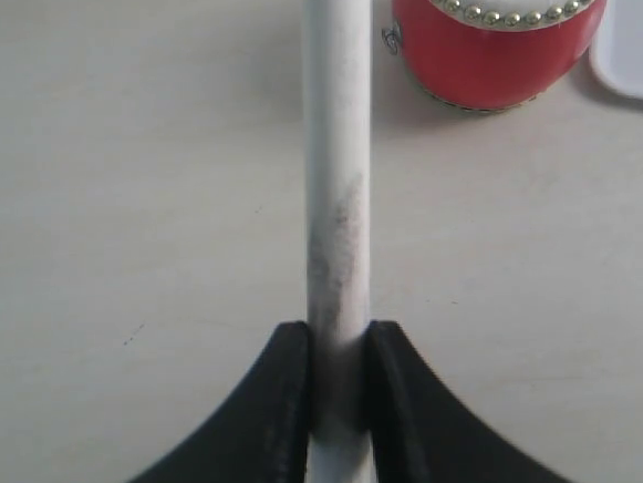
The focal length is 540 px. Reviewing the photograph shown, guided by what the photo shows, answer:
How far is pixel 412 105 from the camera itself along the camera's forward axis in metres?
0.404

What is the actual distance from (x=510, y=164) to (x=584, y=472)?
0.197 m

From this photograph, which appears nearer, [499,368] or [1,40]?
[499,368]

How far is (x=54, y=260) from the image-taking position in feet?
1.258

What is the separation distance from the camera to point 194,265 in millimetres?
375

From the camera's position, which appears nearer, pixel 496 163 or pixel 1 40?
pixel 496 163

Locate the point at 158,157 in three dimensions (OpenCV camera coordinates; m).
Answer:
(-0.120, -0.062, 0.405)

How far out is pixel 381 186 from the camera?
38.4cm

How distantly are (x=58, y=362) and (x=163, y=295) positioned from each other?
0.250ft

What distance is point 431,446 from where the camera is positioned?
0.237ft

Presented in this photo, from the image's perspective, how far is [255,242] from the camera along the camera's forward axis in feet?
1.239

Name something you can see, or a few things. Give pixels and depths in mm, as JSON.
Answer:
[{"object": "drum", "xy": [495, 52], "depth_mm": 325}]

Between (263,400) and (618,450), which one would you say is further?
(618,450)

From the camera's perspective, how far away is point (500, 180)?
37.9 cm

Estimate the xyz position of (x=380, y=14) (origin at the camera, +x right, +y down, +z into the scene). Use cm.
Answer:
(4.7, -18.2, 43.3)

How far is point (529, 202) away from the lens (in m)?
0.372

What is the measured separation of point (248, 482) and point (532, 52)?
12.84 inches

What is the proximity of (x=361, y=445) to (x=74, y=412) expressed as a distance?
292 millimetres
